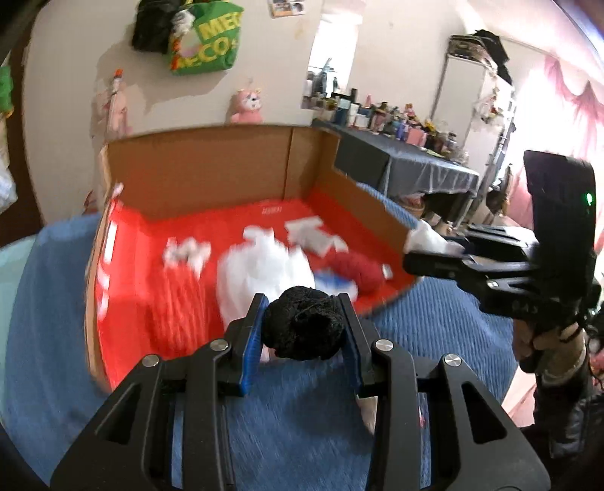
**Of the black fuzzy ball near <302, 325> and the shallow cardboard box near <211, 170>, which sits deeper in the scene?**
The shallow cardboard box.

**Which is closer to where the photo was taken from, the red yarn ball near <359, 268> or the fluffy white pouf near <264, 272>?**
The fluffy white pouf.

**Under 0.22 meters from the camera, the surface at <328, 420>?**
Yes.

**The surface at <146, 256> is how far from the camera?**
24.3 centimeters.

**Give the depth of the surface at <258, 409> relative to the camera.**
15.3 centimeters.

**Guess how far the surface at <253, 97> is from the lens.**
102.3 centimeters.

